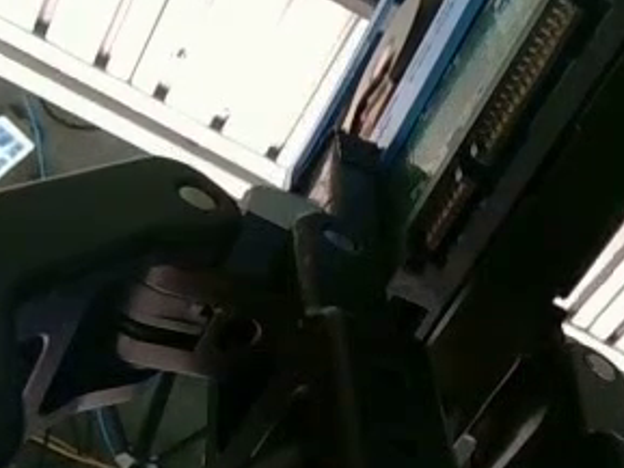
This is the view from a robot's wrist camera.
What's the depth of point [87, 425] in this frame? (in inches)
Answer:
68.6 inches
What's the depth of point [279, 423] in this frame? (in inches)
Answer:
3.8 inches
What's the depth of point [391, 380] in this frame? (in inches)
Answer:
3.6 inches
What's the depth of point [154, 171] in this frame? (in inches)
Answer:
4.5 inches
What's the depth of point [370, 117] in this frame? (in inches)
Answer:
7.7 inches
